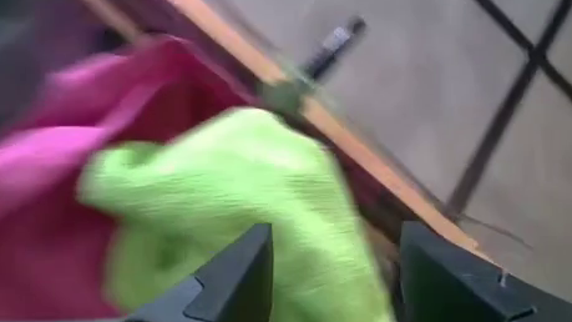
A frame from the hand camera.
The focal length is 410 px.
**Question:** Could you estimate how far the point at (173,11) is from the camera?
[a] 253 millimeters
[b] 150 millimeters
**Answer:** [a] 253 millimeters

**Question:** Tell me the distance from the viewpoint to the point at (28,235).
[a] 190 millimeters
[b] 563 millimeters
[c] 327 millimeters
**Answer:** [a] 190 millimeters

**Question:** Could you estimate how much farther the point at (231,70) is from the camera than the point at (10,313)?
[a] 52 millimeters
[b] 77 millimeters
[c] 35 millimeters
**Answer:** [b] 77 millimeters

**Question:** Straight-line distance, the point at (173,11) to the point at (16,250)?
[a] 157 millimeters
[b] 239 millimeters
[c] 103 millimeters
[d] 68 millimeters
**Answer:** [a] 157 millimeters

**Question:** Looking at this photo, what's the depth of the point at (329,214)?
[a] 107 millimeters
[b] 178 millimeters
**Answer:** [b] 178 millimeters

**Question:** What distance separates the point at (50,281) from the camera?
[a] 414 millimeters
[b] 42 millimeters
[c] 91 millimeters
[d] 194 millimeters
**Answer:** [d] 194 millimeters

